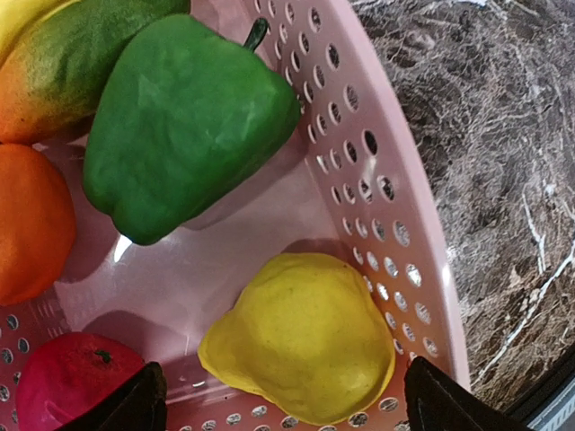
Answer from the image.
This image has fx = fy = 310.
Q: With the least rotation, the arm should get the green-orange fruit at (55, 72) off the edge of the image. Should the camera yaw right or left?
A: right
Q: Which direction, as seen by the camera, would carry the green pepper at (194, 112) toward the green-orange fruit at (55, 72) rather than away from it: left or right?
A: left
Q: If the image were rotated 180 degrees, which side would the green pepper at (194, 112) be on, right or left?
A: right
